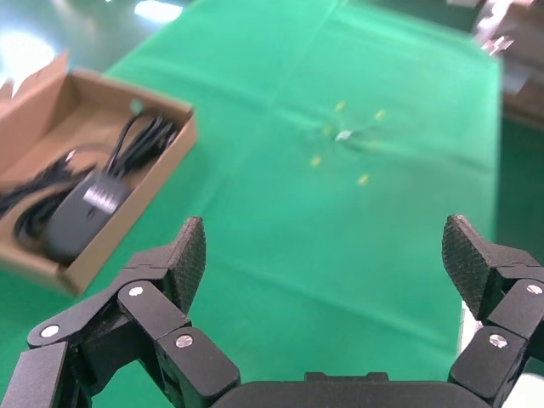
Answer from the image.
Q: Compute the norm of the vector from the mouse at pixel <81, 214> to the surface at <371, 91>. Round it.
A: About 44 cm
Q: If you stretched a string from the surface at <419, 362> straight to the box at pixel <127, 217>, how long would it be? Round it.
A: About 32 cm
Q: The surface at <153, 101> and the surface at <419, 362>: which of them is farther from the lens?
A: The surface at <153, 101>
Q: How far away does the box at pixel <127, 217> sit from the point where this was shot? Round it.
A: About 40 cm
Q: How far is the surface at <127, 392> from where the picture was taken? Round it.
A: About 32 cm
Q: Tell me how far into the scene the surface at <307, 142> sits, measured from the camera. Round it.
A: About 50 cm
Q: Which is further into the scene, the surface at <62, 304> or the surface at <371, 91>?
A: The surface at <371, 91>
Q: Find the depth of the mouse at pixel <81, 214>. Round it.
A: About 37 cm
